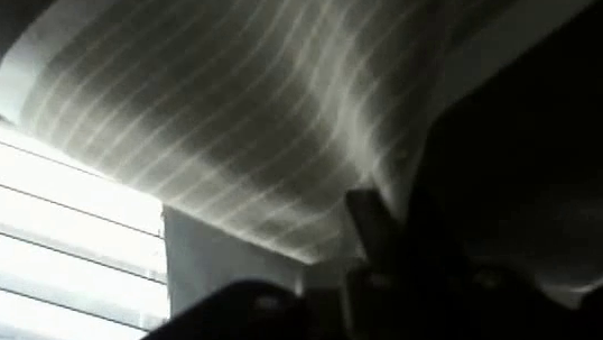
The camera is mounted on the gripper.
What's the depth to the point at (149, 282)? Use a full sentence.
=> Seen from the camera, the point at (149, 282) lies at a depth of 26.6 inches.
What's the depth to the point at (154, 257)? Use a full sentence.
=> Seen from the camera, the point at (154, 257) lies at a depth of 26.8 inches.
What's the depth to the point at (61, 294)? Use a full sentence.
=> Seen from the camera, the point at (61, 294) lies at a depth of 25.2 inches.
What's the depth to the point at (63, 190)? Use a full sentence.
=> Seen from the camera, the point at (63, 190) lies at a depth of 26.1 inches.
